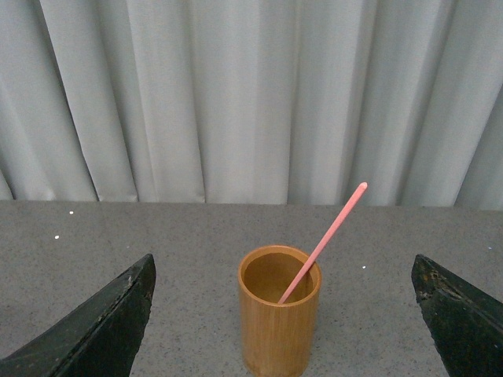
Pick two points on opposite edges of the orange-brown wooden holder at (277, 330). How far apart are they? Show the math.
Physical size ≈ 7.3 cm
Edge pixels: (240, 311), (316, 311)
Size in the image = 316 − 240 = 76 px
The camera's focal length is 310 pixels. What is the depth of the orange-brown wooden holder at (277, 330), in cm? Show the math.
Distance = focal length × physical size / size in the image = 310 × 7.3 / 76 = 29.8 cm
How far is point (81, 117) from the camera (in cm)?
54.7
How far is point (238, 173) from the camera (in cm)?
62.4
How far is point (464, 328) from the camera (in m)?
0.078
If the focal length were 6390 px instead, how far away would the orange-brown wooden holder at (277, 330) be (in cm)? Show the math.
Distance = focal length × physical size / size in the image = 6390 × 7.3 / 76 = 613.8 cm
